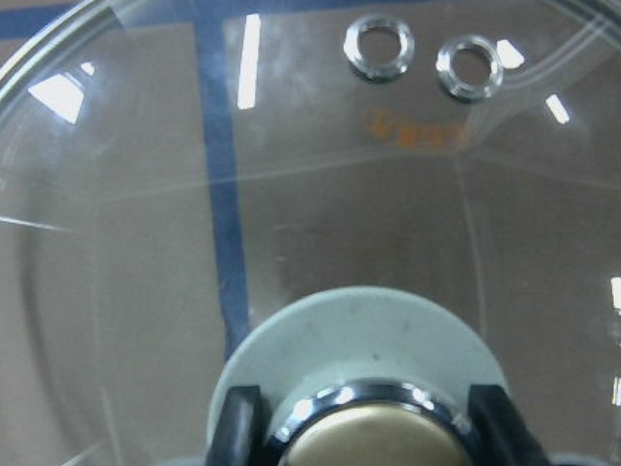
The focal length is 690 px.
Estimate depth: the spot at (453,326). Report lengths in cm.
About 14.6 centimetres from the camera.
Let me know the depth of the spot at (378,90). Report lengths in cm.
Somewhere near 22.0 centimetres.
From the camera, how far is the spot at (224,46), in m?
It's 0.210 metres away.
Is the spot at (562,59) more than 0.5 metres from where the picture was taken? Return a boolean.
false
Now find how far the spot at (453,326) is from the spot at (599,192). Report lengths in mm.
104 millimetres
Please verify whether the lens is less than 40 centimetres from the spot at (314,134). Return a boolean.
true
